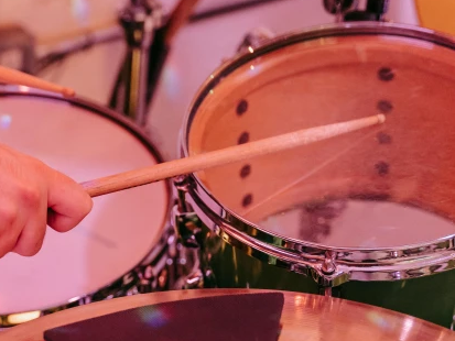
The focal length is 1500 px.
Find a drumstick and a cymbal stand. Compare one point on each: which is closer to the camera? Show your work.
Drumstick: at (225, 156), depth ≈ 124.0 cm
Cymbal stand: at (140, 0), depth ≈ 178.9 cm
Comparison: 124.0 < 178.9
Closer: drumstick
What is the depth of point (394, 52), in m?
1.431
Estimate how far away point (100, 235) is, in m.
1.443
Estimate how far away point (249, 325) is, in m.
1.120
